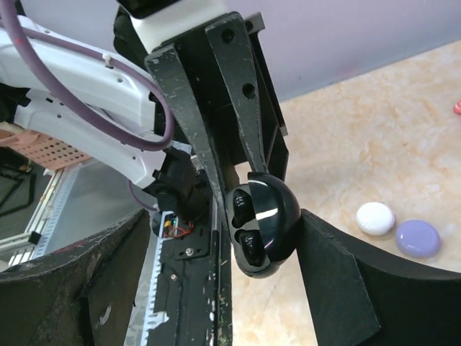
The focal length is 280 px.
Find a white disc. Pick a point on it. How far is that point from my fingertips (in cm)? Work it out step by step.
Where the fingertips would meet: pixel (223, 213), depth ≈ 14.9 cm
White disc: pixel (375, 216), depth ≈ 39.4 cm
Ahead = object depth - fingertip depth = 39.4 - 14.9 = 24.5 cm
Right of the fingertips ≈ 20.8 cm
Down from the fingertips ≈ 3.8 cm
Distance = √(ahead² + right² + down²) = √(24.5² + 20.8² + 3.8²) = 32.4 cm
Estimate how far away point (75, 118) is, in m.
0.369
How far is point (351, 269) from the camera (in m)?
0.082
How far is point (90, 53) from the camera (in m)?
0.292
